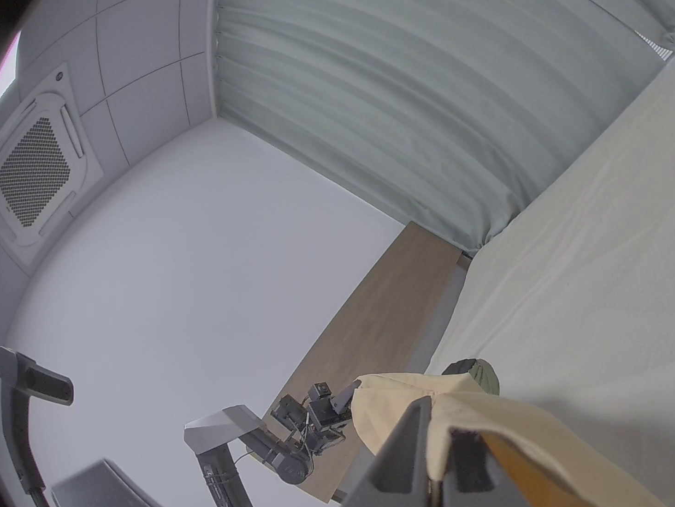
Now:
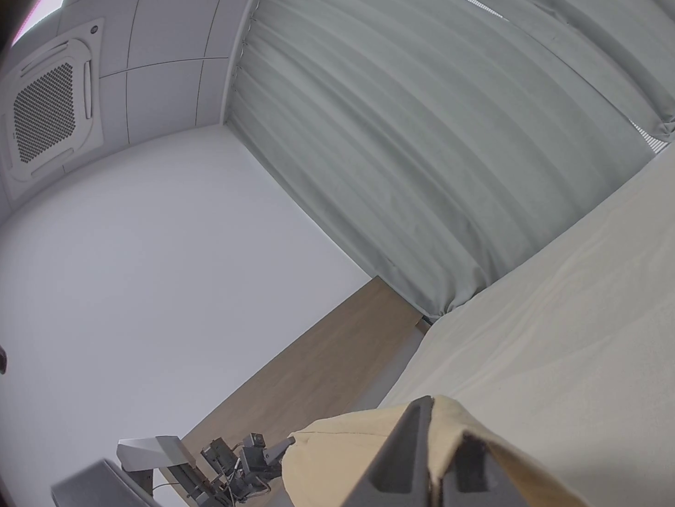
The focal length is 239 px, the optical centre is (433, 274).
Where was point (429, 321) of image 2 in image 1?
[469, 255]
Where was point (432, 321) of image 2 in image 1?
[472, 255]
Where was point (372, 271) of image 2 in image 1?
[405, 217]
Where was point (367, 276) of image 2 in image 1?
[401, 224]
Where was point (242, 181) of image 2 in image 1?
[254, 163]
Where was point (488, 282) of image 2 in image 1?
[522, 207]
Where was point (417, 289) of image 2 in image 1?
[452, 226]
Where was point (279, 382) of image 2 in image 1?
[345, 336]
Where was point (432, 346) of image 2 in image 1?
[479, 274]
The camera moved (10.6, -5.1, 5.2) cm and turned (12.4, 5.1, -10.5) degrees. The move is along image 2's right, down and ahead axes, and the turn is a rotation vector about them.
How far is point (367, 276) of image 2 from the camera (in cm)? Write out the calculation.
In image 1: (401, 224)
Lens distortion: small
Without the rotation = (401, 224) rotated by (-12.4, -5.1, 10.5) degrees = (385, 269)
Shift in x = 385 - 367 = 18 px
Pixels from centre = 385 - 433 = -48 px
Depth = (focal length × move right - pixels from centre × move ahead) / shift = (239 × 10.6 - (-48) × 5.2) / 18 = (2533.4 - (-249.6)) / 18 = 2783 / 18 = 154.6 cm
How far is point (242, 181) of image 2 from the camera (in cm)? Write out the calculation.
In image 1: (254, 163)
Lens distortion: too large to triangulate
Depth by eye ≈ 135.9 cm
